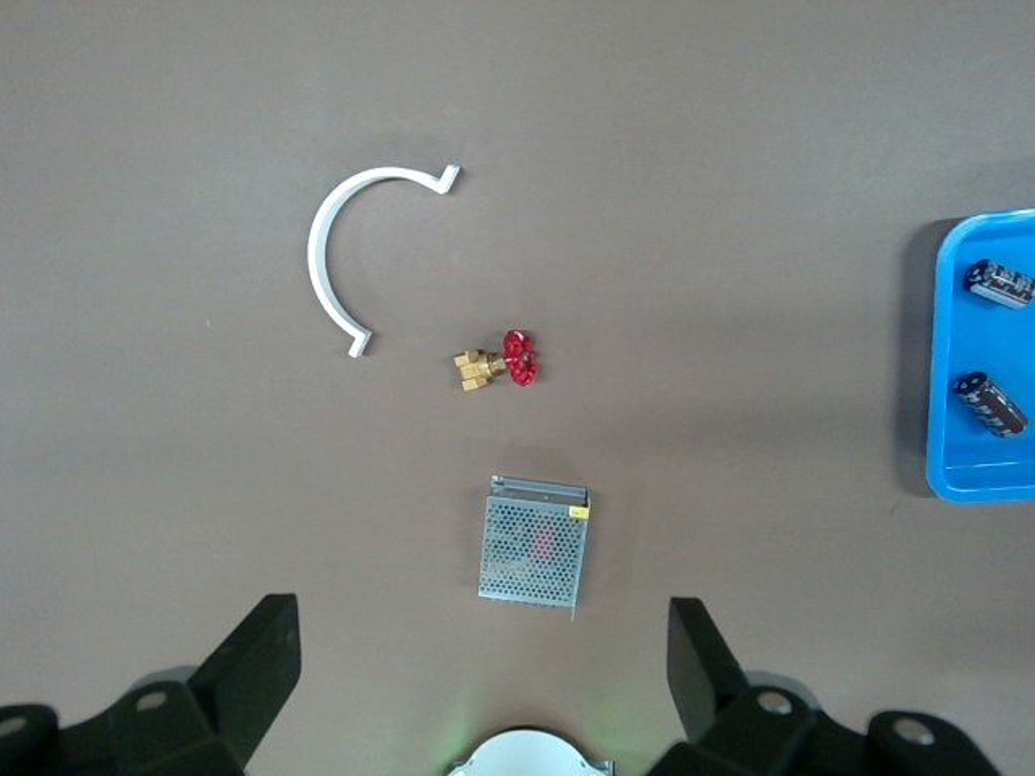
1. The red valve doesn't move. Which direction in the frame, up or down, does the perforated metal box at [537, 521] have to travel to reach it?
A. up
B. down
A. up
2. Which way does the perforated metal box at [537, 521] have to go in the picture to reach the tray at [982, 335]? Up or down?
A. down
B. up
B. up
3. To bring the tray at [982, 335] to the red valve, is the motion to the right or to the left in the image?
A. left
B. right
A. left
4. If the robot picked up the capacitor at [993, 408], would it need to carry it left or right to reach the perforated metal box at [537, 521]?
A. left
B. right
A. left
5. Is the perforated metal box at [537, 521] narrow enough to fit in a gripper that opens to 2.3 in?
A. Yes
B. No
B. No
